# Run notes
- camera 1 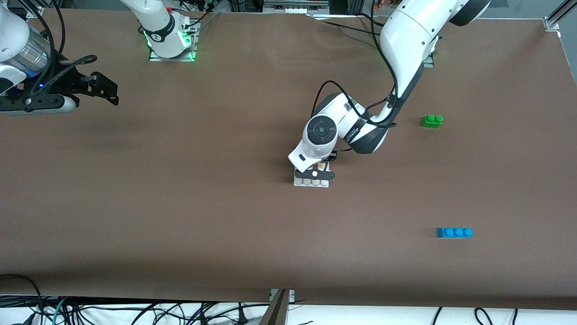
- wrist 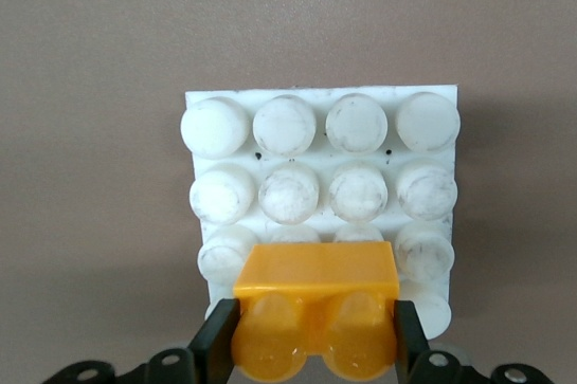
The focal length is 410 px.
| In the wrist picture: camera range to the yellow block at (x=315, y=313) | 5.8 in |
